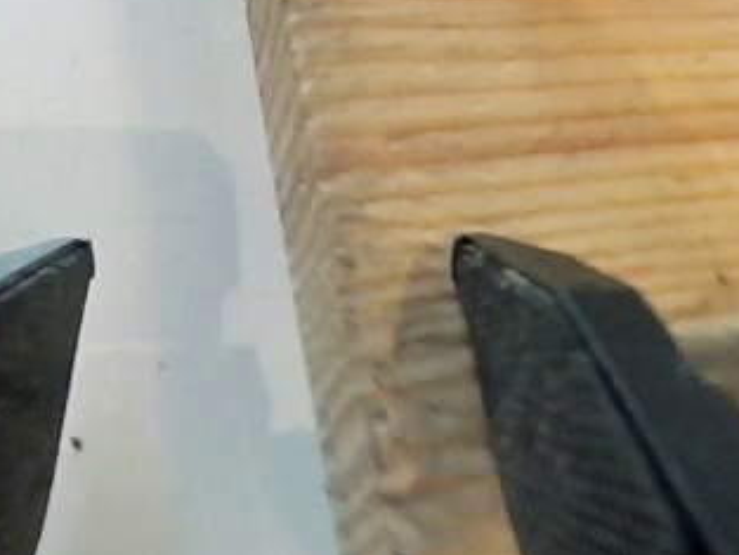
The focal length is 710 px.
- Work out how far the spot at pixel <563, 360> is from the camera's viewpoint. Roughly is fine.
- Maybe 0.07 m.
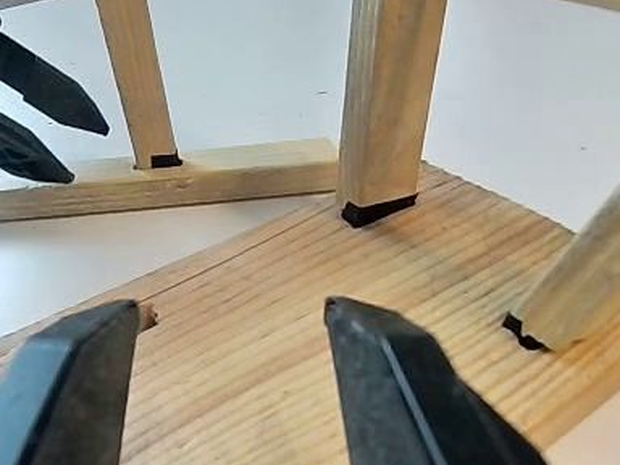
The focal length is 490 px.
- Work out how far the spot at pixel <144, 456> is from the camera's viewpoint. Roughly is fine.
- Maybe 0.14 m.
